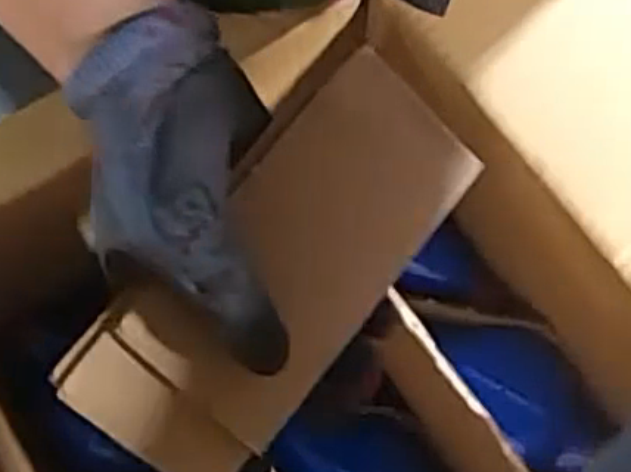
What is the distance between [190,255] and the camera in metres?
0.309

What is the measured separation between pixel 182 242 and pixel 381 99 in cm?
10.6

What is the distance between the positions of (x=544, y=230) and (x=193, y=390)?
0.201 metres

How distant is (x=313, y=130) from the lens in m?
0.349

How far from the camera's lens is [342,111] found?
35.4cm

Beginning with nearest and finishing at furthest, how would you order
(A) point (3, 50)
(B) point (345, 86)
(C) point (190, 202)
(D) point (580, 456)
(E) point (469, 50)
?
1. (C) point (190, 202)
2. (B) point (345, 86)
3. (E) point (469, 50)
4. (D) point (580, 456)
5. (A) point (3, 50)

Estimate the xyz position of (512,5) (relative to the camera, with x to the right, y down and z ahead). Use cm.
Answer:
(9.6, -11.2, 43.9)

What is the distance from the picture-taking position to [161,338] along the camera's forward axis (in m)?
0.328

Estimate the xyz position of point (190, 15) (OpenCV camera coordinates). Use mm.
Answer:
(-46, -82, 336)

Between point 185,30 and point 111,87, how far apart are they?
0.034 m

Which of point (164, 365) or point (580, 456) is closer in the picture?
point (164, 365)

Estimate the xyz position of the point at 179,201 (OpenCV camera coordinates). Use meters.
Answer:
(-0.046, -0.012, 0.306)

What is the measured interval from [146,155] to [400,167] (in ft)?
0.345

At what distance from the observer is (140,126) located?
311 mm

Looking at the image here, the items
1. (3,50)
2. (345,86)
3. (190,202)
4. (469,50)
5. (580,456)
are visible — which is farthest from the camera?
(3,50)

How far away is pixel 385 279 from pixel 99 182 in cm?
11.5

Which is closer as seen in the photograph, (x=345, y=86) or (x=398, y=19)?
(x=345, y=86)

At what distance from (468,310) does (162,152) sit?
267 millimetres

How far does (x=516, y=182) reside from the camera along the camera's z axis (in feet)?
1.428

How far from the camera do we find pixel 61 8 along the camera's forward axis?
327 mm

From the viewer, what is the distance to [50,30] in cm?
32.8

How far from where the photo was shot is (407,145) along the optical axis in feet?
1.192

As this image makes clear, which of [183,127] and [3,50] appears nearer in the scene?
[183,127]
